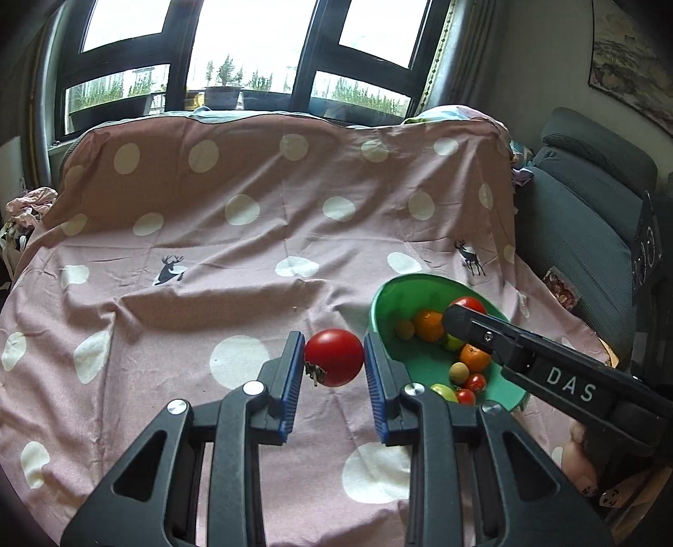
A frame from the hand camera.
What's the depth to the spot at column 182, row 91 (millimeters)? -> 733mm.
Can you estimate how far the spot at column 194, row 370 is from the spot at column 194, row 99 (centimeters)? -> 124.7cm.
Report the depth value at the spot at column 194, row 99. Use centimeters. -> 87.2cm.
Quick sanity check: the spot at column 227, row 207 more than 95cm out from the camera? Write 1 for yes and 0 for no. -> 0
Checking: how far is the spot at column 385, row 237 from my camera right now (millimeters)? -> 528mm.
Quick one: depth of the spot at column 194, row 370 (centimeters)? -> 23.6cm.
